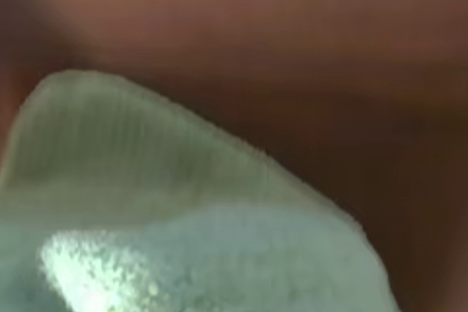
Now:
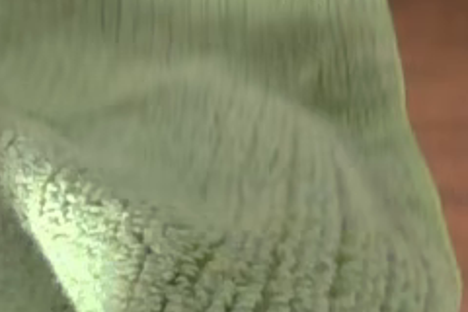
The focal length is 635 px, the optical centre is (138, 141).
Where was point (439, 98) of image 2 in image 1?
out of view
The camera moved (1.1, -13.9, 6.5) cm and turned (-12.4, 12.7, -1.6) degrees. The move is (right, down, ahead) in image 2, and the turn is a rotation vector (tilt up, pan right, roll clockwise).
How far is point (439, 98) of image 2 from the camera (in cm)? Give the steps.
In image 1: out of view, so can't triangulate
Depth ≈ 23.5 cm
